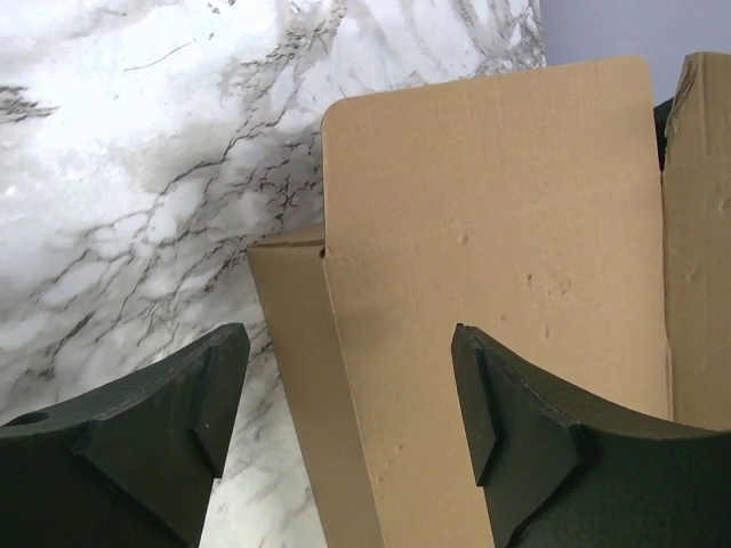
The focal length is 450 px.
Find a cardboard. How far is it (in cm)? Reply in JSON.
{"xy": [493, 202], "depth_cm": 19.6}
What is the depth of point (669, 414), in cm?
25.8
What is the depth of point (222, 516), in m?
0.21
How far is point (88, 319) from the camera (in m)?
0.17
